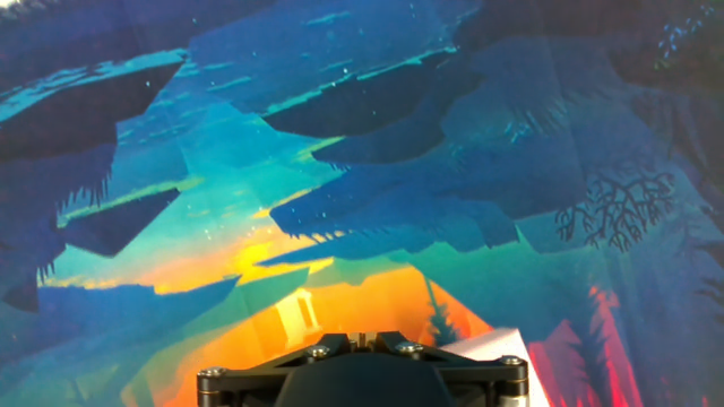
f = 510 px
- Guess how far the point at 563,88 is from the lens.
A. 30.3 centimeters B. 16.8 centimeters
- A. 30.3 centimeters
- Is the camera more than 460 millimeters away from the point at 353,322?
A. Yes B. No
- B. No
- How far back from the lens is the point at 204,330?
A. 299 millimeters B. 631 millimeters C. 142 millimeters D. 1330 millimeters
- A. 299 millimeters
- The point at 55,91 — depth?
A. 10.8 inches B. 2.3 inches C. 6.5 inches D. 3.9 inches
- A. 10.8 inches
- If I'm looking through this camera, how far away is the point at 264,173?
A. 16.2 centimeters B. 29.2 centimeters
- B. 29.2 centimeters
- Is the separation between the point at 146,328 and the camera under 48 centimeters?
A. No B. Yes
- B. Yes
